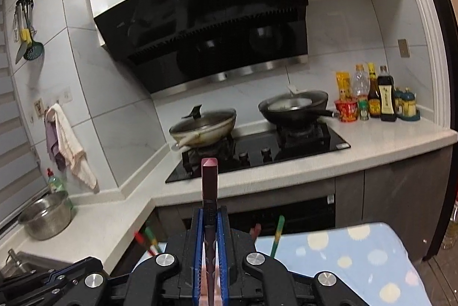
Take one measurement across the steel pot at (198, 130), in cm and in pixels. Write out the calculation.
Actual span ≈ 28.9 cm
Edge pixels: (172, 126), (234, 126)
Span in pixels = 234 - 172 = 62 px
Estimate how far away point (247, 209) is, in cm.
81.1
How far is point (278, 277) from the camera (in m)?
0.066
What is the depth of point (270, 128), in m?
1.237
